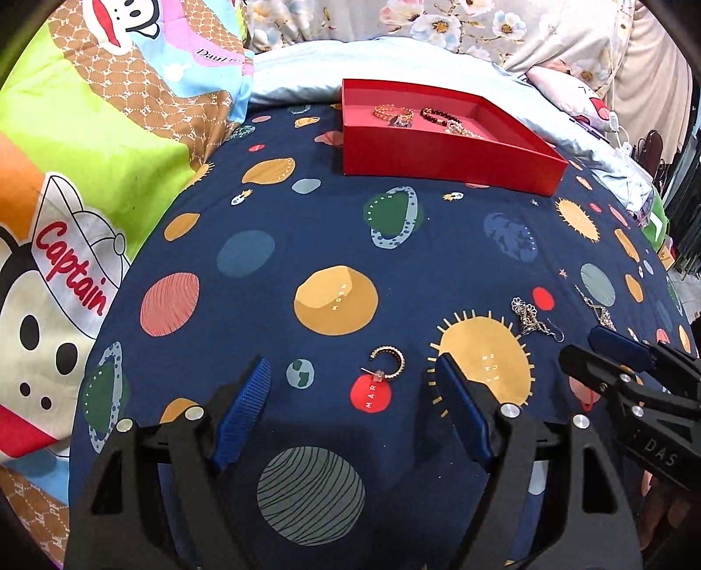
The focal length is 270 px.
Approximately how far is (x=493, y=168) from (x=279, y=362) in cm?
24.3

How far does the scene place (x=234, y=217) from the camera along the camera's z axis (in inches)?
7.52

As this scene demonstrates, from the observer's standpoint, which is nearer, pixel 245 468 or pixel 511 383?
pixel 245 468

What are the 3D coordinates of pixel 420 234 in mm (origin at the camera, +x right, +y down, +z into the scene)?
(49, -35, 184)

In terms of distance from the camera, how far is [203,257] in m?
0.166

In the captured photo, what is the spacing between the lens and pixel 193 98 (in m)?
0.272

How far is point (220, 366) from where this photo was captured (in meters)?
0.123

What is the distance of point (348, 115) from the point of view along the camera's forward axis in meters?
0.328

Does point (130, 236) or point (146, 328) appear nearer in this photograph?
point (146, 328)

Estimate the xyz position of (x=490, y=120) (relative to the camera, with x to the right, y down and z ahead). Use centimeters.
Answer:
(22.2, -26.0, 32.5)

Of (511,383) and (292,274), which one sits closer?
(511,383)

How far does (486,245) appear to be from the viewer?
0.181m

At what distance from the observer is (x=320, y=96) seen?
35.4cm

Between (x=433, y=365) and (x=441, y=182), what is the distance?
17.0 cm

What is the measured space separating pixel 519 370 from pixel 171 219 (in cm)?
28.3

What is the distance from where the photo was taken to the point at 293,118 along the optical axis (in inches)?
12.97

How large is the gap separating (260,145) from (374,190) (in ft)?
0.539
